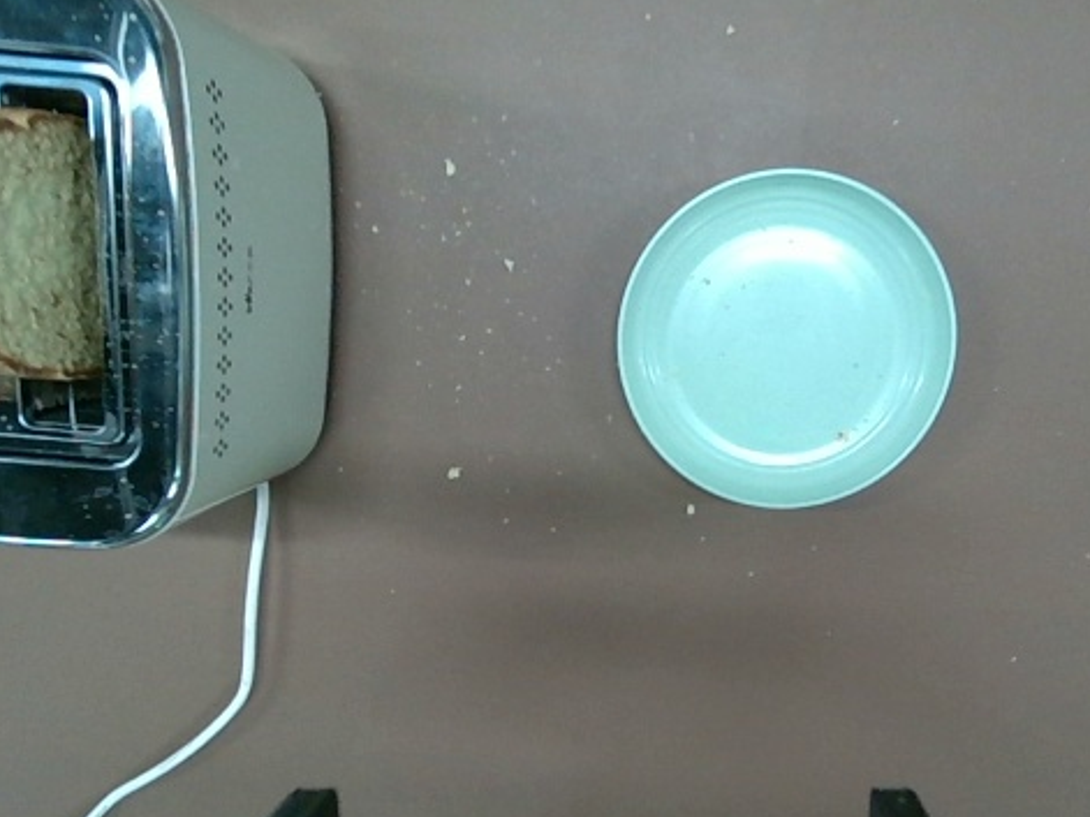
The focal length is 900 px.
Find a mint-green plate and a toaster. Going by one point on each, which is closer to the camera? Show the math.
Mint-green plate: at (787, 308), depth: about 54.2 cm
Toaster: at (207, 123), depth: about 38.2 cm
Depths: 38.2 < 54.2
Answer: toaster
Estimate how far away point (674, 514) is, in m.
0.57
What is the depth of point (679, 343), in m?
0.55
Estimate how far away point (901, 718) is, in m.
0.60
